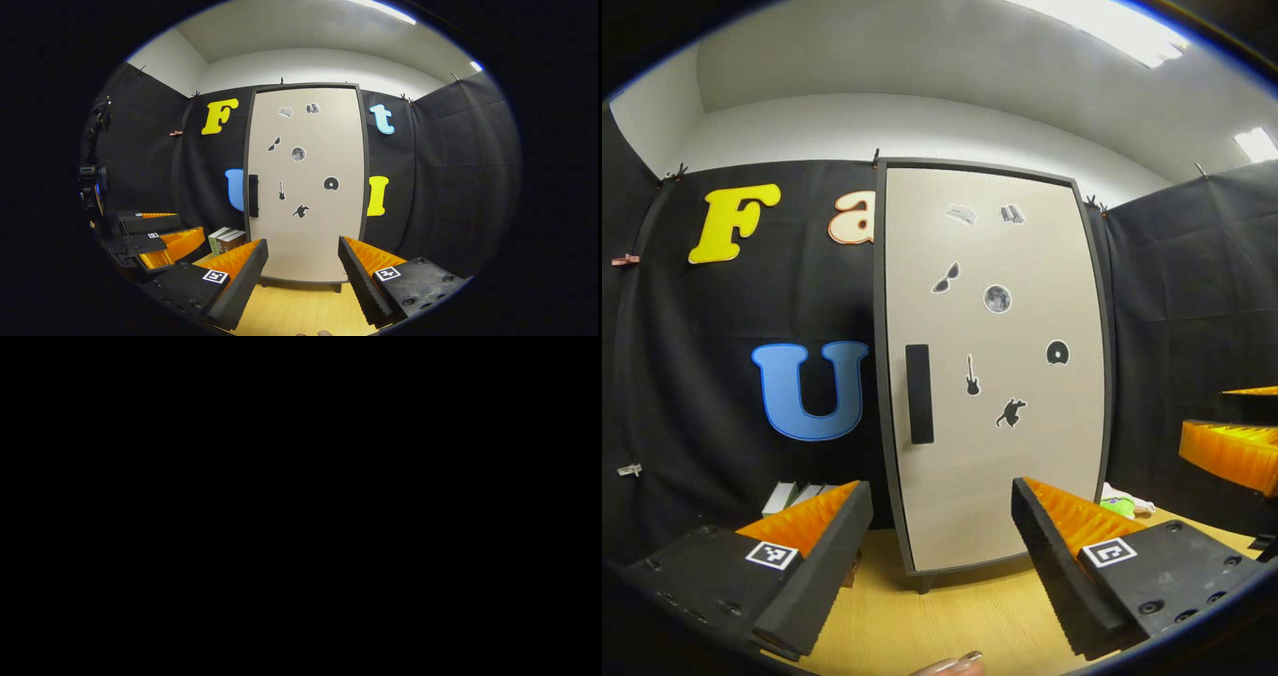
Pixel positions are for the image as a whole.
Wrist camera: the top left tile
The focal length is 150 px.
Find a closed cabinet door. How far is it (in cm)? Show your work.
Position in the image: (306, 186)
Opposite edges: (247, 183), (368, 183)
Span in pixels = 368 - 247 = 121 px
Physical span ≈ 35.5 cm
Distance = focal length × physical span / span in pixels = 150 × 35.5 / 121 = 44.0 cm
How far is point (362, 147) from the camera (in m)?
0.41
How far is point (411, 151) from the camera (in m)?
0.85
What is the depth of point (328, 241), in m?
0.41
